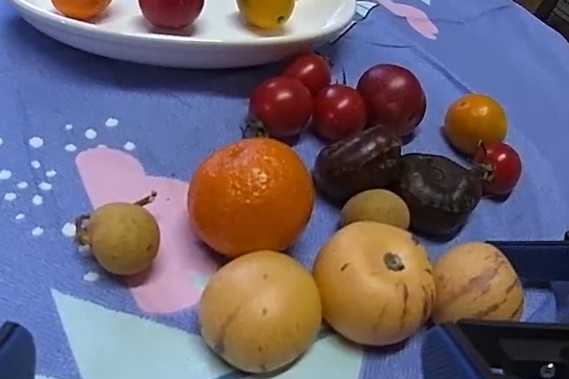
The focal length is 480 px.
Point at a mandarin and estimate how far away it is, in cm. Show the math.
Pixel: (250, 195)
Edge pixels: (187, 204), (312, 188)
Size in pixels = sqrt((312 - 187)**2 + (204 - 188)**2) = 126 px
Physical size ~ 4.5 cm
Depth = focal length * physical size / size in pixels = 480 * 4.5 / 126 = 17.1 cm
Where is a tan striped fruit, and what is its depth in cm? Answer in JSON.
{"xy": [478, 282], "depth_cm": 14.6}
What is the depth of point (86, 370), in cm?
13.6
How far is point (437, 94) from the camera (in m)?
0.292
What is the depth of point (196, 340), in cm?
15.2
